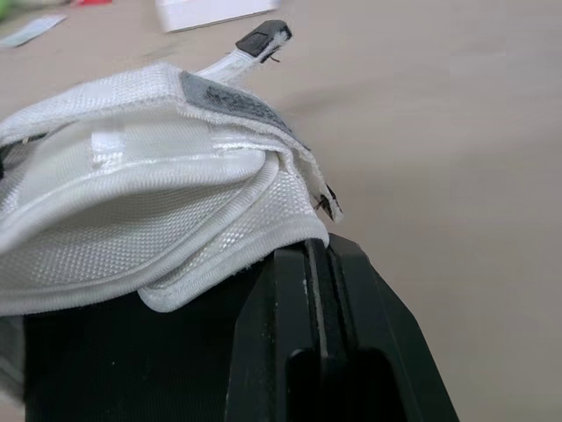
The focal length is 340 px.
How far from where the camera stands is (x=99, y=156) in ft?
0.229

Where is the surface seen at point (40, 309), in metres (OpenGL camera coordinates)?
(-0.056, -0.024, -0.081)

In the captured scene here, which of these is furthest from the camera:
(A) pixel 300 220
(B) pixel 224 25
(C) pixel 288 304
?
(B) pixel 224 25

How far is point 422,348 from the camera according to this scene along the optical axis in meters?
0.060

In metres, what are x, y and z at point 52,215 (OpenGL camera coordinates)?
(-0.046, -0.002, -0.070)

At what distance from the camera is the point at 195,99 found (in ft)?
0.246

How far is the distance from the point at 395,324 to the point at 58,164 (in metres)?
0.074

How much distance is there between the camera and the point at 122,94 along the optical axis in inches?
2.88

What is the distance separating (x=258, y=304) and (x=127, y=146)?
4.2cm

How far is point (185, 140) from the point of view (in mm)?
76

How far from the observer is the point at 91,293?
0.276 ft

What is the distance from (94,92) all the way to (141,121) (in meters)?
0.014

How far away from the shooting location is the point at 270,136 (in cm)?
8.7

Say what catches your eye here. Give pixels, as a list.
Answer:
- folded white strap (149, 201)

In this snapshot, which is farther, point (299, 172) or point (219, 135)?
point (299, 172)

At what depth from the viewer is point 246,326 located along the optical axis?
6.1 centimetres

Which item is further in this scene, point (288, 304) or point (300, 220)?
point (300, 220)
